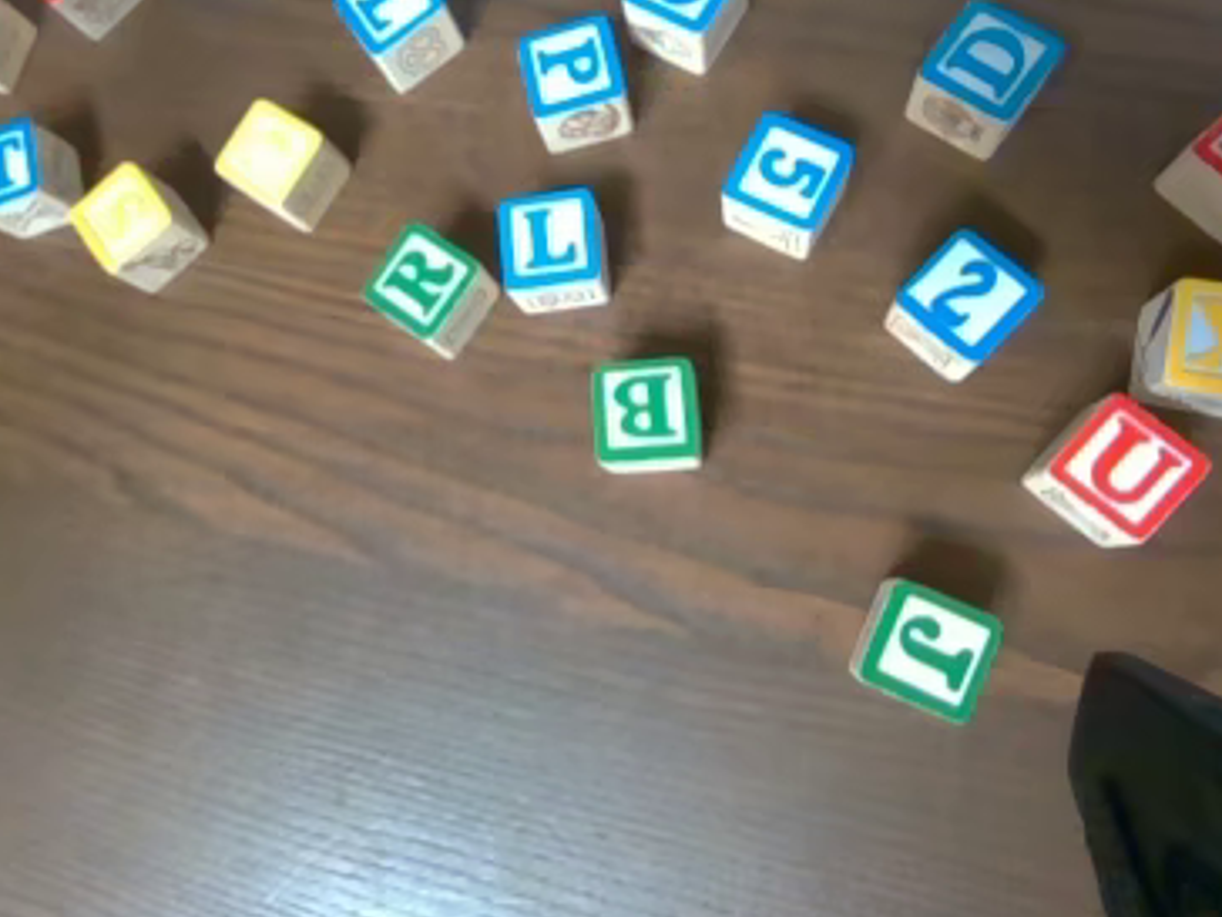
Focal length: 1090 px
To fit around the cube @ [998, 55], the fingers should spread 3.0cm.
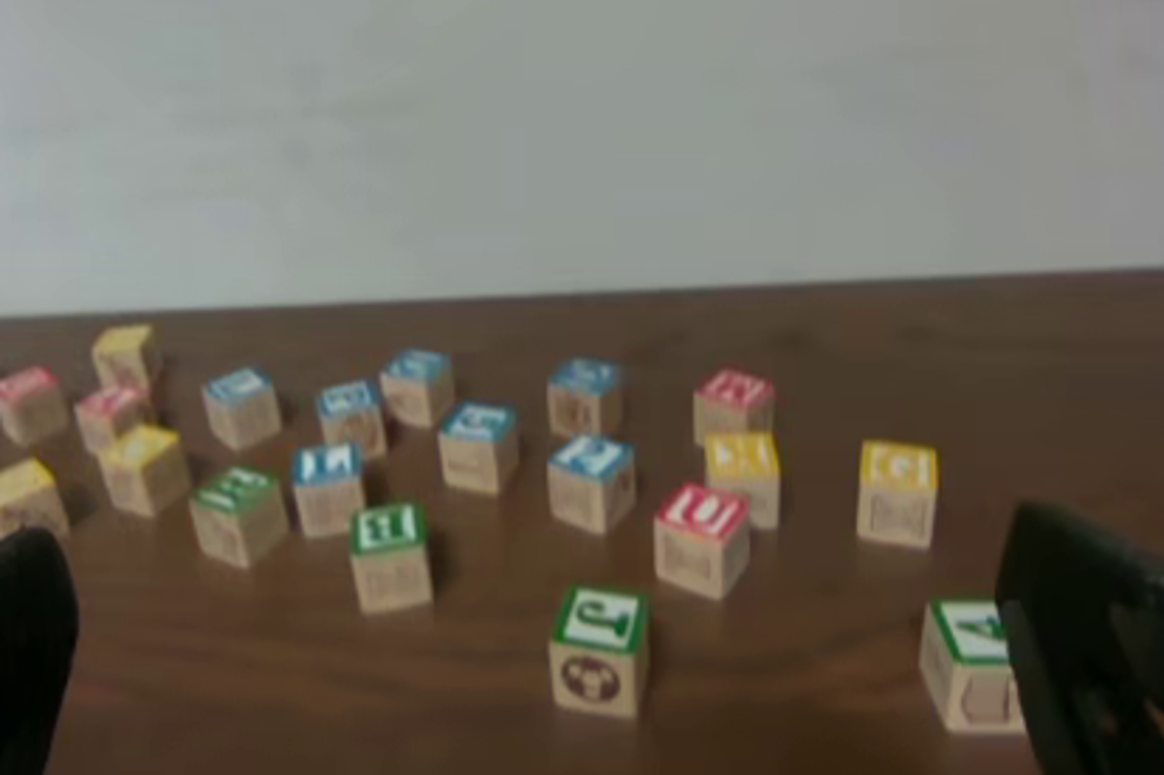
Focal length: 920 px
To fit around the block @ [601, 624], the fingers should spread 3.3cm.
